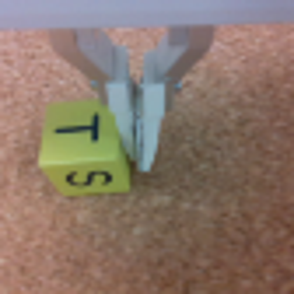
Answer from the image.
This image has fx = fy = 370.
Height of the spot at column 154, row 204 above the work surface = 0.0cm
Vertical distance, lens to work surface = 17.0cm
